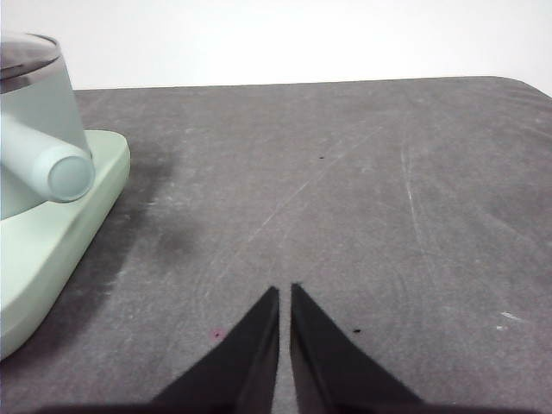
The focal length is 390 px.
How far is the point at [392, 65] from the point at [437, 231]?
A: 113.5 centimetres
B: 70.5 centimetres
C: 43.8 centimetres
C: 43.8 centimetres
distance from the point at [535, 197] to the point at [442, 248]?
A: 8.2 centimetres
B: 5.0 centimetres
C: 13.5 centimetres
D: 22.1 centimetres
C: 13.5 centimetres
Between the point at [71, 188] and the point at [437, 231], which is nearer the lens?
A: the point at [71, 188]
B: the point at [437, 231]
A: the point at [71, 188]
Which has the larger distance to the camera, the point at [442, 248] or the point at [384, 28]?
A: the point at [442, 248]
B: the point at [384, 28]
B: the point at [384, 28]
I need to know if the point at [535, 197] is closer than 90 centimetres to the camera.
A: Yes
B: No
A: Yes
